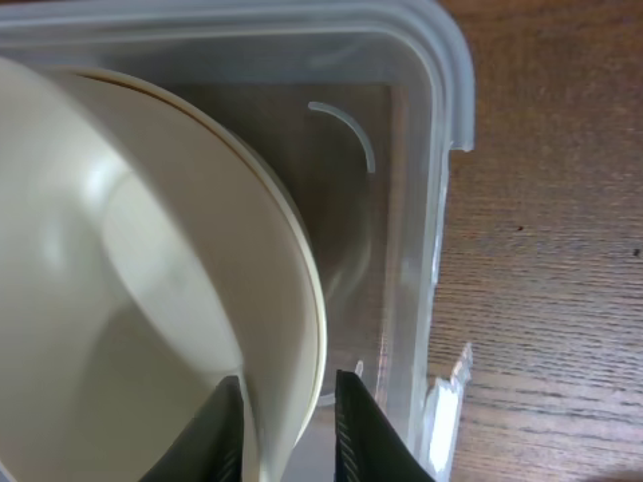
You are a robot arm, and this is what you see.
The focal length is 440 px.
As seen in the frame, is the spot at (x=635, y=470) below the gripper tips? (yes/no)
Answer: yes
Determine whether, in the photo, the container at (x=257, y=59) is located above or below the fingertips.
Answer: above
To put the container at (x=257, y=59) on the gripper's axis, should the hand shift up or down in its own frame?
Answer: up
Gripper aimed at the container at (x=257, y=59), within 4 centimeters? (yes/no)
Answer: no
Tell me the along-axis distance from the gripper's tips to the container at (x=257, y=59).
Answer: 0.12 meters
